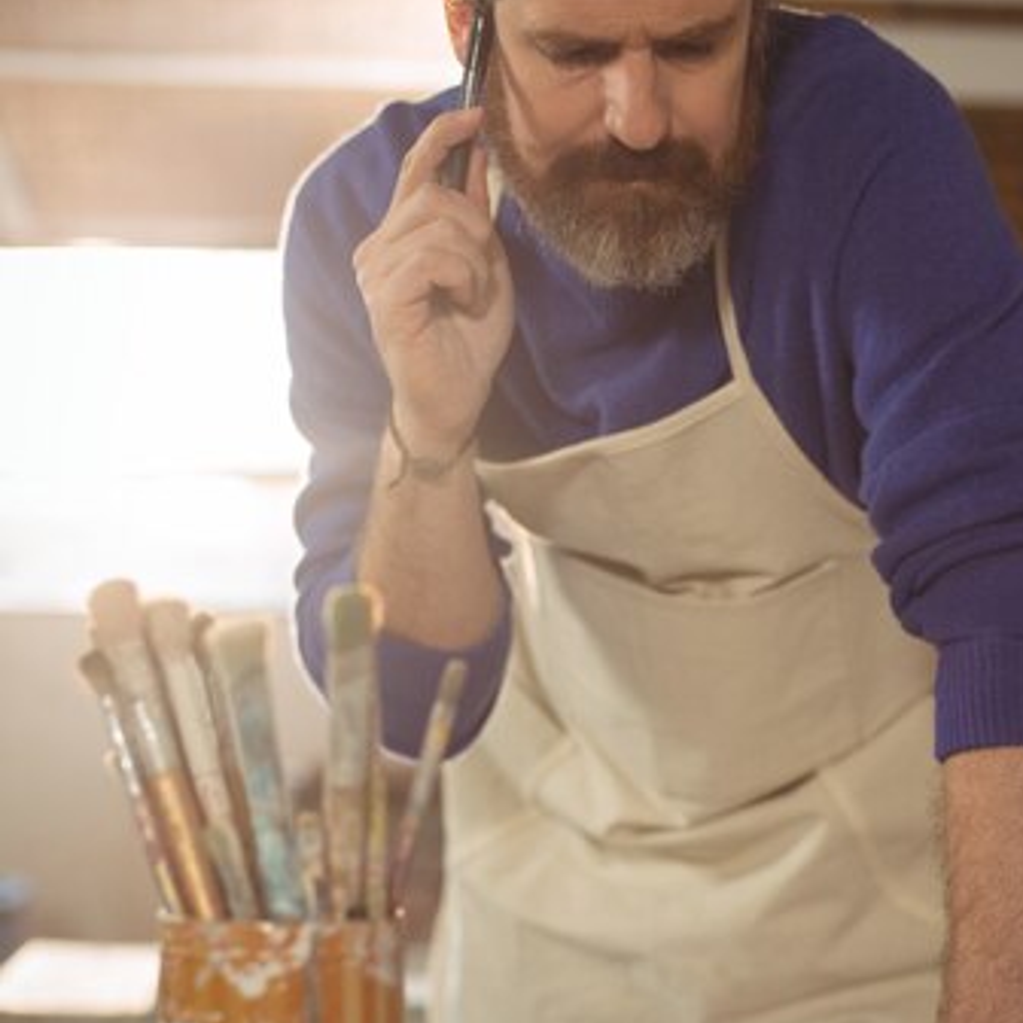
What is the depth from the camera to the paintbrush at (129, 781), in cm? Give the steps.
Opposite edges: (87, 646), (177, 914)
True span across the line of sight ≈ 10.3 cm
Span in pixels = √((177 − 87)² + (914 − 646)²) = 283 px
Focal length ≈ 2210 px
Distance from the camera = focal length × true span ÷ span in pixels = 2210 × 10.3 ÷ 283 = 80.4 cm
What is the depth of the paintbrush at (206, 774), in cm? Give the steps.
Opposite edges: (169, 600), (240, 919)
True span across the line of sight ≈ 11.9 cm
Span in pixels = √((240 − 169)² + (919 − 600)²) = 327 px
Distance from the camera = focal length × true span ÷ span in pixels = 2210 × 11.9 ÷ 327 = 80.4 cm
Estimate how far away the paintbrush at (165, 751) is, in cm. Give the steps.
Opposite edges: (105, 582), (200, 921)
True span across the line of sight ≈ 12.8 cm
Span in pixels = √((200 − 105)² + (921 − 582)²) = 352 px
Distance from the camera = focal length × true span ÷ span in pixels = 2210 × 12.8 ÷ 352 = 80.4 cm
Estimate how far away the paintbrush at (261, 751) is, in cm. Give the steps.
Opposite edges: (232, 619), (280, 920)
True span across the line of sight ≈ 11.0 cm
Span in pixels = √((280 − 232)² + (920 − 619)²) = 305 px
Distance from the camera = focal length × true span ÷ span in pixels = 2210 × 11.0 ÷ 305 = 79.7 cm
